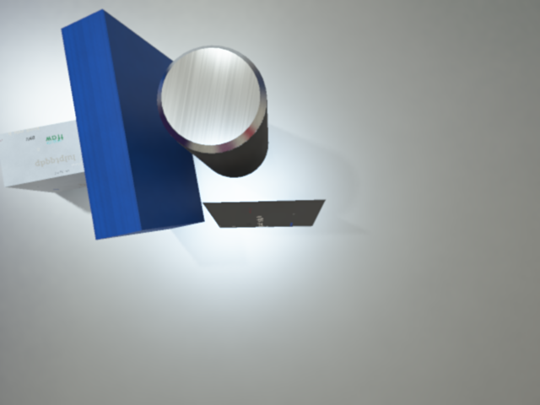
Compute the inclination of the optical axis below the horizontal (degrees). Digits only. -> 87
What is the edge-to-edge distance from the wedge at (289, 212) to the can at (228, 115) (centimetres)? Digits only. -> 3
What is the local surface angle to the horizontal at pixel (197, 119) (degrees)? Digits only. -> 0
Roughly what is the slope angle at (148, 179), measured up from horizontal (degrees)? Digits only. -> 73
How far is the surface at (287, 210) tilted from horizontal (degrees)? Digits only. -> 75
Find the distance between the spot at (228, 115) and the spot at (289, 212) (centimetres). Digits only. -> 10
